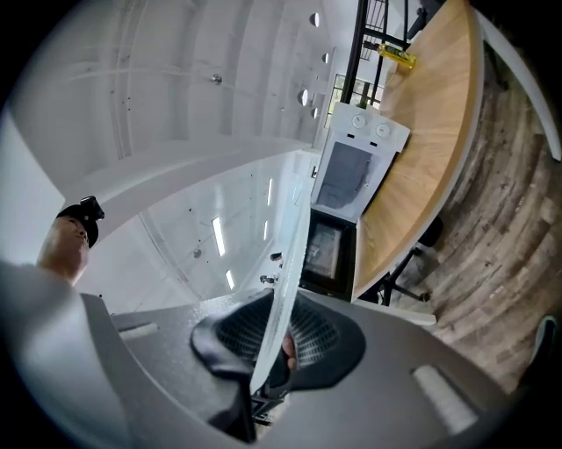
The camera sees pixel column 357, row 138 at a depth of 36 centimetres.
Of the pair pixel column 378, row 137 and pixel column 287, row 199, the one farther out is pixel column 287, row 199.
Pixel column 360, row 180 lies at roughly 47 centimetres from the camera.
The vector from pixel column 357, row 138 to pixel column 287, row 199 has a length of 570 centimetres.
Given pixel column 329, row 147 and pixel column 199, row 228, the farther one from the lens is pixel column 199, row 228.
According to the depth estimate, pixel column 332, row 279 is 40 centimetres from the camera.
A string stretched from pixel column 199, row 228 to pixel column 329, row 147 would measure 367 centimetres.
